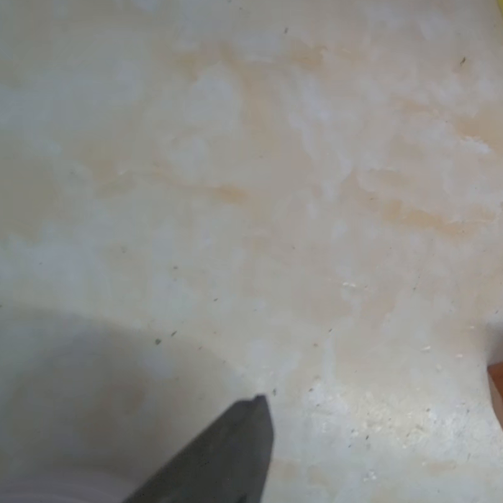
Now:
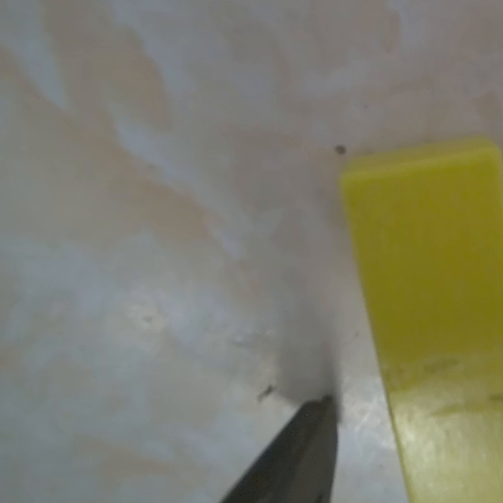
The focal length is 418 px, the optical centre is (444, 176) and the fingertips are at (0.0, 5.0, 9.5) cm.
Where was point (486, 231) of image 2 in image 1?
out of view
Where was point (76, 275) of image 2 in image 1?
[387, 13]
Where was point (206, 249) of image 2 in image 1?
out of view
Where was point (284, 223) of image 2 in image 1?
out of view
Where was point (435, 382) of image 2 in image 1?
out of view
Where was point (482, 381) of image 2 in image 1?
out of view
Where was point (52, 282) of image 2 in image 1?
[379, 18]
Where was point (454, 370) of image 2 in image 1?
out of view
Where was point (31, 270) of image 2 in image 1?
[370, 14]
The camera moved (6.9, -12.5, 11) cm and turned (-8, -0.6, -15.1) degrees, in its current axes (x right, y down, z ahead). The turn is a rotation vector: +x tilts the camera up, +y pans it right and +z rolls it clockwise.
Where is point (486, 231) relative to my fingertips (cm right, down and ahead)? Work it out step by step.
Same point in image 1: out of view, so can't triangulate
Depth ≈ 7.6 cm
Right of the camera = (x − centre x) × depth / focal length = (486 − 444) × 7.6 / 418 = 0.8 cm
Down from the camera = (y − centre y) × depth / focal length = (231 − 176) × 7.6 / 418 = 1.0 cm
Offset = (right, down, depth) − fingertips = (0.8, 1.0, 7.6) − (0.0, 5.0, 9.5) = (0.8, -4.0, -1.9) cm
Is that point where the fingertips would close? no
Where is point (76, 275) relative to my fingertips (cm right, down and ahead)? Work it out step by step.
Same point in image 1: (387, 13)
Lens distortion: small
Corrected for the turn = (387, 13) rotated by (8, 0.6, 15.1) degrees = (443, -67)
Parallax in x = 443 − 76 = 367 px
Pixels from centre = 443 − 444 = -1 px
Depth = (focal length × move right − pixels from centre × move ahead) / parallax = (418 × 6.9 − (-1) × 11) / 367 = (2884.2 − (-11)) / 367 = 2895.2 / 367 = 7.9 cm
Right of the camera ≈ -7.0 cm
Down from the camera ≈ 1.7 cm
Offset = (right, down, depth) − fingertips = (-7.0, 1.7, 7.9) − (0.0, 5.0, 9.5) = (-7.0, -3.3, -1.6) cm
Is that point where the fingertips would close? no
